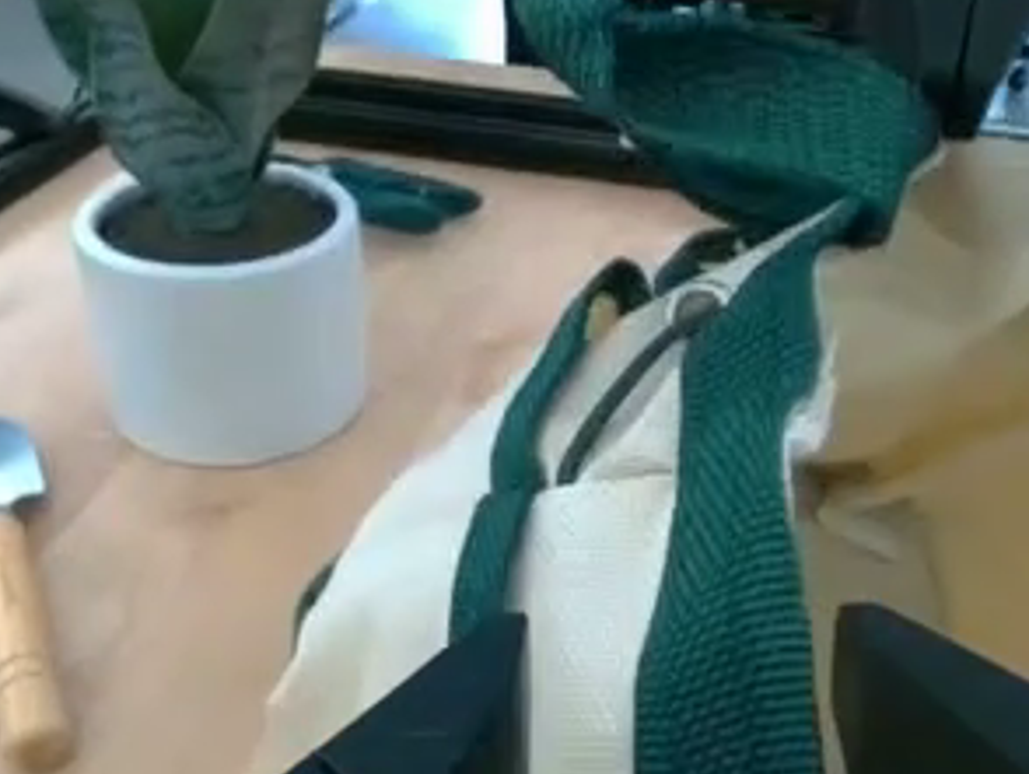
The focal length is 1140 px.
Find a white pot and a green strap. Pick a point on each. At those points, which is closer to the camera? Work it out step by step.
White pot: at (229, 337), depth ≈ 36.2 cm
Green strap: at (743, 355), depth ≈ 12.2 cm
Depths: 12.2 < 36.2
Closer to the camera: green strap
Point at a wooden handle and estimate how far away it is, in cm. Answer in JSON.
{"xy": [5, 579], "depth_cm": 31.8}
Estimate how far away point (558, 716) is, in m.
0.122
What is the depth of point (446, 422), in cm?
41.8
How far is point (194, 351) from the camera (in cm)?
36.4
